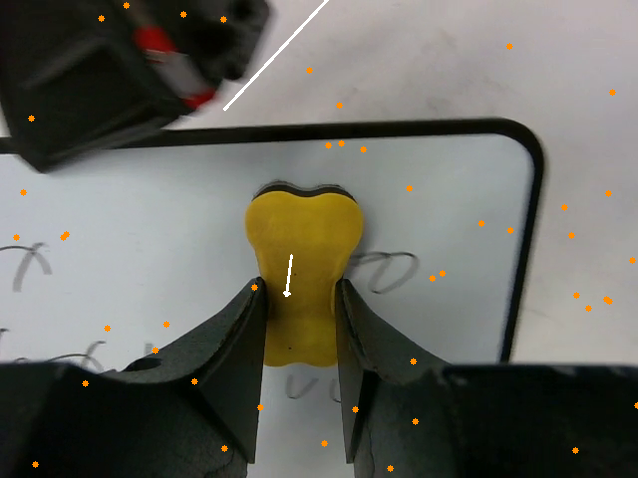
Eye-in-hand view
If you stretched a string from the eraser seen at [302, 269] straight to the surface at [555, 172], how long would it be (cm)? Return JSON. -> {"estimate_cm": 25}
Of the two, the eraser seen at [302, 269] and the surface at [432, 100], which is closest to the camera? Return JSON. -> {"estimate": "eraser seen at [302, 269]"}
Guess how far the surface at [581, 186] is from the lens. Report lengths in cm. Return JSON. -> {"estimate_cm": 29}
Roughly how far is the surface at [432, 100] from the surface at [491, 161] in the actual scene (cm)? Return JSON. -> {"estimate_cm": 19}
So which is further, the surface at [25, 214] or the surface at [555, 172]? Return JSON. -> {"estimate": "surface at [555, 172]"}
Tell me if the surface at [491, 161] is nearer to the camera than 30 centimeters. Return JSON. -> {"estimate": true}
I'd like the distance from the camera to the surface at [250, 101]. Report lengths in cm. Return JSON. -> {"estimate_cm": 31}
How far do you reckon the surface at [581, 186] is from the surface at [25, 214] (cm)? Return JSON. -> {"estimate_cm": 34}
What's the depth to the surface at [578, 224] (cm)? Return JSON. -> {"estimate_cm": 28}
